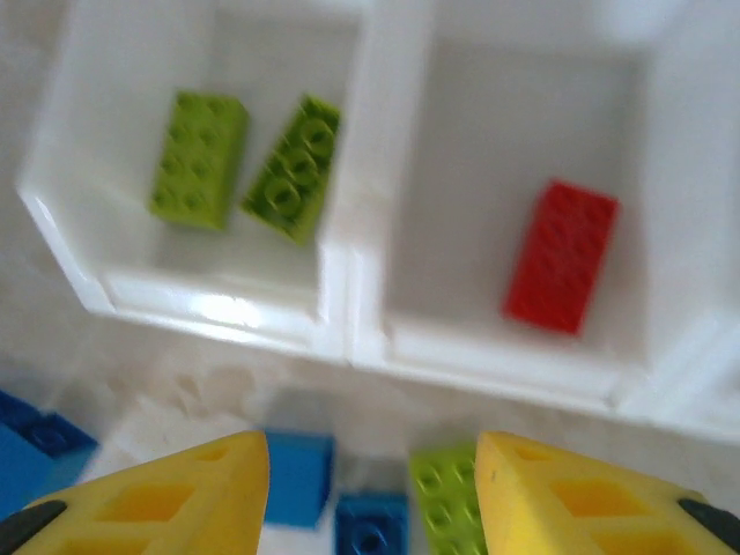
Question: how wide the red brick seen at <561, 257> is (millimetres)? A rough figure will do. Format: JSON
Answer: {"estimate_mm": 34}

Question: how big is the red brick seen at <561, 257> lengthwise
(Unit: millimetres) A rough figure will do. Format: JSON
Answer: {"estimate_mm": 65}

Question: I'd like to know the distance between the red brick seen at <561, 257> and the tray seen at <347, 289>. (Unit: millimetres) A rough figure will do. Format: JSON
Answer: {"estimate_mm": 99}

Question: Estimate the distance from the camera to the red brick seen at <561, 257>. (Unit: millimetres) A rough figure will do. Format: JSON
Answer: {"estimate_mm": 197}

